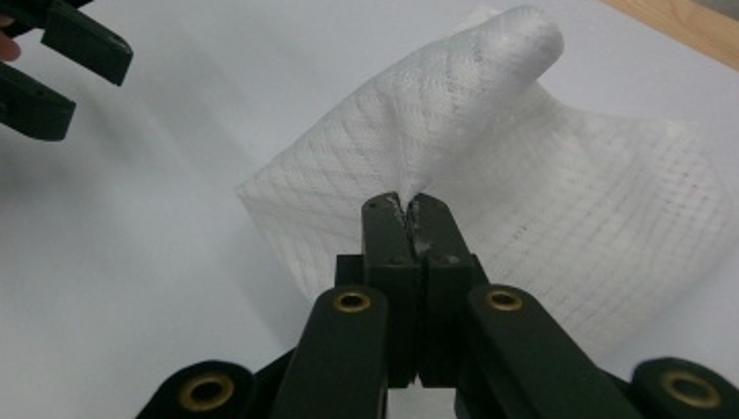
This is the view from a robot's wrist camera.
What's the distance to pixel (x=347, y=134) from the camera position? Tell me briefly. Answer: The z-distance from the camera to pixel (x=347, y=134) is 161 mm.
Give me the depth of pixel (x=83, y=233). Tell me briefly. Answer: The camera depth at pixel (x=83, y=233) is 255 mm.
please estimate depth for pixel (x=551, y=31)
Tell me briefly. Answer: The photo places pixel (x=551, y=31) at a depth of 135 mm.
